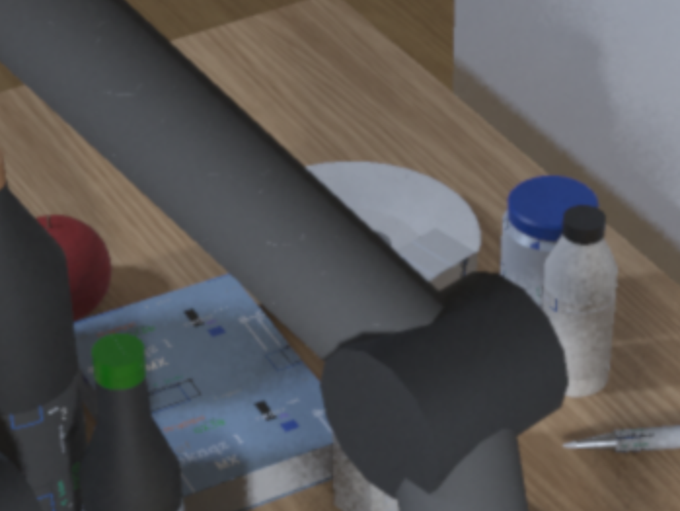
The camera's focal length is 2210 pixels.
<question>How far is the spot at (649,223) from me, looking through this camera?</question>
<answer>196 centimeters.</answer>
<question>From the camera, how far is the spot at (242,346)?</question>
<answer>Looks like 158 centimeters.</answer>
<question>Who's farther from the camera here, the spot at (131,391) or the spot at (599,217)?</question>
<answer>The more distant is the spot at (599,217).</answer>
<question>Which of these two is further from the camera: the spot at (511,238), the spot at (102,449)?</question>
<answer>The spot at (511,238), it's more distant.</answer>
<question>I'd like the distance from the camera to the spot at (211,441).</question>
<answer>Close to 150 centimeters.</answer>
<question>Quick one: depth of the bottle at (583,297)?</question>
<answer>153 centimeters from the camera.</answer>
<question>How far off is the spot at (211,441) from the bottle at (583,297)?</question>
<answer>About 27 centimeters apart.</answer>
